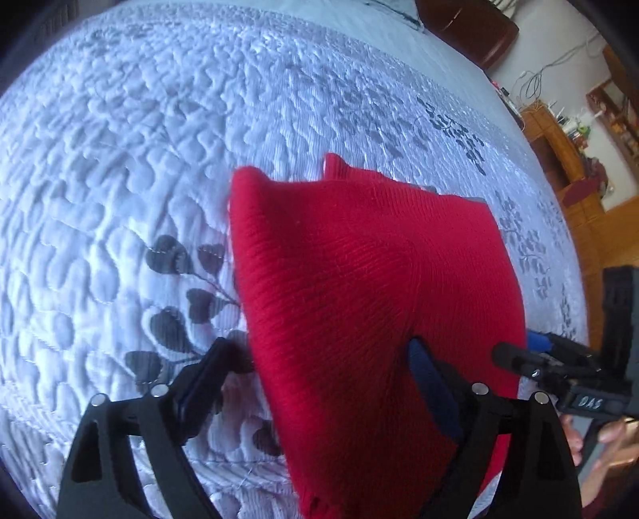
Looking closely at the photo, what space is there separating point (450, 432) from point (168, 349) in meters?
0.12

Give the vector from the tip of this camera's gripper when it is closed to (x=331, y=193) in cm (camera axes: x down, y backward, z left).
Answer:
(-8.0, -0.7, -0.8)

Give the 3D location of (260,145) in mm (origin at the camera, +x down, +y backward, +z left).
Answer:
(-94, -162, 43)

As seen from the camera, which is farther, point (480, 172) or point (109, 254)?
point (480, 172)

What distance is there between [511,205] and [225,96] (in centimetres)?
48.4

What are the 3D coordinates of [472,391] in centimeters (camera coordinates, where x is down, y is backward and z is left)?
(4.3, -6.7, -5.5)

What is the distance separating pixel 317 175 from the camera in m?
0.17

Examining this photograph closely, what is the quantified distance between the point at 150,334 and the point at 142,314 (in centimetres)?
1.0

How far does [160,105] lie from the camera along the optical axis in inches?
5.21

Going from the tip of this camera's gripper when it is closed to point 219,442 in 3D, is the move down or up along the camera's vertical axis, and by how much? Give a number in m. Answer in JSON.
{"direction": "down", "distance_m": 0.046}

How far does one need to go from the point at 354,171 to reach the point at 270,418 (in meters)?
0.17

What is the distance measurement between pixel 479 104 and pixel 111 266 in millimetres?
903

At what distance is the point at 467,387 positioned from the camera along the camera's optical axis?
7.0cm

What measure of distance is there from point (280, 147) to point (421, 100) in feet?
1.14

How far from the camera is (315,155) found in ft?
0.59

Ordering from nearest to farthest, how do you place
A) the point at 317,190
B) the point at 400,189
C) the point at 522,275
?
the point at 317,190 → the point at 400,189 → the point at 522,275

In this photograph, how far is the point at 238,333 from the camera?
11.3cm

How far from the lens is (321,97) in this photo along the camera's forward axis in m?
0.21

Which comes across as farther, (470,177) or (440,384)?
(470,177)

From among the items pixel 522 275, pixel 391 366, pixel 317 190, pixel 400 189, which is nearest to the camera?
pixel 391 366

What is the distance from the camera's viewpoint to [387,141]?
0.772 ft

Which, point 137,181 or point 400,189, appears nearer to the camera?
point 137,181

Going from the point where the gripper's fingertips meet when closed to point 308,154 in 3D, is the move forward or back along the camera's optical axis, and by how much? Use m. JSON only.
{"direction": "forward", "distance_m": 0.047}

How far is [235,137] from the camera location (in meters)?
0.16

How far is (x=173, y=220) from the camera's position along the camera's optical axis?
0.12 meters

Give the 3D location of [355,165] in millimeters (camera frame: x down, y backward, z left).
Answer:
(-91, -193, -31)

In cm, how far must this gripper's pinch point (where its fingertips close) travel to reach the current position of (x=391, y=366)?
4.4
